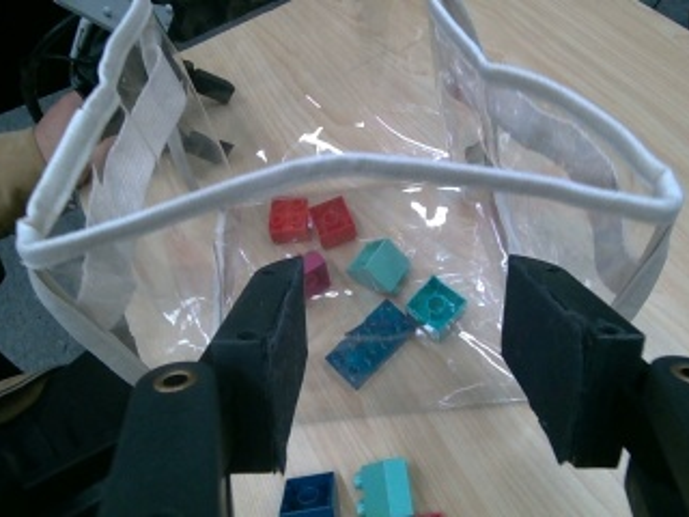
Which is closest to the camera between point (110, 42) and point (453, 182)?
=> Point (453, 182).
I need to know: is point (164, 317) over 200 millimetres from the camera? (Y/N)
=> Y.
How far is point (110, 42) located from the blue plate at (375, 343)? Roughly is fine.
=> 237 millimetres.
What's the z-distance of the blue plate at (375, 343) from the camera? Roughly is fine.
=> 335 millimetres.
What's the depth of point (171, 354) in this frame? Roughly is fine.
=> 363 millimetres.
